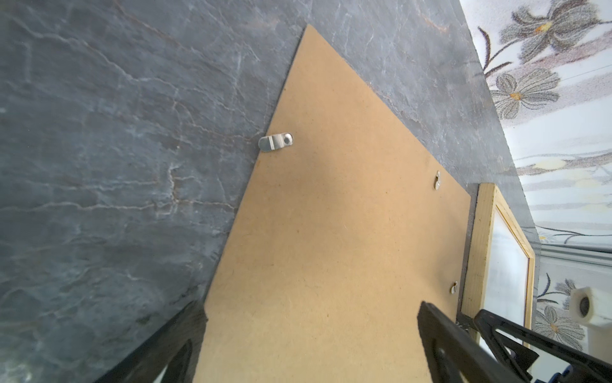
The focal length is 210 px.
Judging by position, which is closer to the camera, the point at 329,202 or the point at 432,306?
the point at 432,306

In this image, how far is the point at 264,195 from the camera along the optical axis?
121 mm

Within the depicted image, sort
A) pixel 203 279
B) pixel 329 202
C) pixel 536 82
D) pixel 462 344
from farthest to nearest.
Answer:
pixel 536 82
pixel 329 202
pixel 203 279
pixel 462 344

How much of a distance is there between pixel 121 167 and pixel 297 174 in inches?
3.29

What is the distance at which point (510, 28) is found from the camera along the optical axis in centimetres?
32.9

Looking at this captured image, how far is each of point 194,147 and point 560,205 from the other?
84.0cm

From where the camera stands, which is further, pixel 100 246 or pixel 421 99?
pixel 421 99

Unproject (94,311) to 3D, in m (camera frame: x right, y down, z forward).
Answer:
(-0.083, 0.043, 0.080)

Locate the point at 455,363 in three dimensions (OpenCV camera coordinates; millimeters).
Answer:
(47, 53, 69)

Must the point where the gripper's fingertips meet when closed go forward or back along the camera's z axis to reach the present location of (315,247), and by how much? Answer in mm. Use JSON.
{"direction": "forward", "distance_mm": 47}

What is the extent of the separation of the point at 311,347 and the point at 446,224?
211 millimetres

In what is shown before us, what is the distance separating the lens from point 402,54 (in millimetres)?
212

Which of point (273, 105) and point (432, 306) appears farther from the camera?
point (273, 105)

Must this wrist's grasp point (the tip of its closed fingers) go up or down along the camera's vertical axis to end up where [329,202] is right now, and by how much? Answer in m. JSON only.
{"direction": "up", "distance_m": 0.042}

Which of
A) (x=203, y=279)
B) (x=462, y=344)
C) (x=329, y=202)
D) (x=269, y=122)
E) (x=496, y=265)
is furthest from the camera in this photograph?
(x=496, y=265)

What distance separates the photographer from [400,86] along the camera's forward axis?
0.685ft

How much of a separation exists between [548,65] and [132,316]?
0.58 meters

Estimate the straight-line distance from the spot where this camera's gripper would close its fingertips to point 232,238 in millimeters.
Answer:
52

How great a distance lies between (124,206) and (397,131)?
0.665 feet

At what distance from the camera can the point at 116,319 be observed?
3.30 inches

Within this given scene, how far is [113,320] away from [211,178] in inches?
2.51

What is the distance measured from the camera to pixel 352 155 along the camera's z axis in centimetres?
16.4

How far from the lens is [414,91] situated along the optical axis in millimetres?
224

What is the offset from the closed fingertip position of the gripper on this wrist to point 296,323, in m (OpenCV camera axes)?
(-0.009, 0.027, 0.038)

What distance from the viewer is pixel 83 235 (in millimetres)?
79

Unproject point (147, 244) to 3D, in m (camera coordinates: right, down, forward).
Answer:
(-0.070, 0.022, 0.090)

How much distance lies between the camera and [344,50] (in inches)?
6.44
